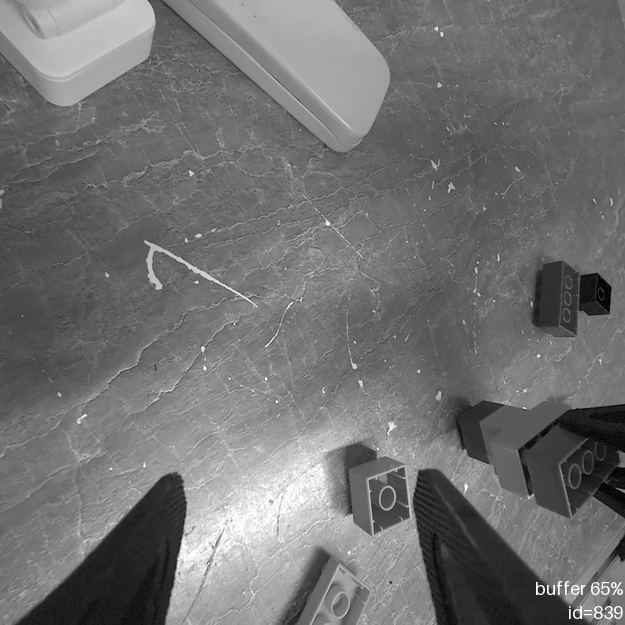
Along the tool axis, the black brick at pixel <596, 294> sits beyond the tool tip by 26.1 centimetres.
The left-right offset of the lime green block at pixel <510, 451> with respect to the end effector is 13.0 centimetres to the right.
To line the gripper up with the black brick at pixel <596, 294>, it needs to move 30.4 centimetres to the right.
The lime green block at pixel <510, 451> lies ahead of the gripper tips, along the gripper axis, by 9.1 centimetres.
